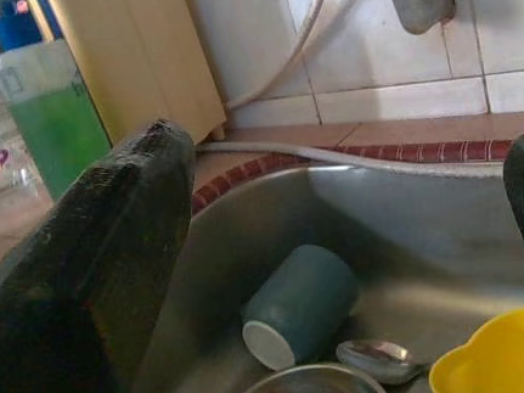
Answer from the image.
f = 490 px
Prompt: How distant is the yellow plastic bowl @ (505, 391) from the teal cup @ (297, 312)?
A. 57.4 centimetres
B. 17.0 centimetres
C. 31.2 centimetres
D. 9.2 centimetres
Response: B

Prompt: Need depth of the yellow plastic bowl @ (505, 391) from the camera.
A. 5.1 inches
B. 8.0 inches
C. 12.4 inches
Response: C

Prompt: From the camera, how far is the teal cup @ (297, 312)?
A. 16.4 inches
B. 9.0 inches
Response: A

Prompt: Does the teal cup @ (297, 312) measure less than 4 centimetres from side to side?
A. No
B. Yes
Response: A

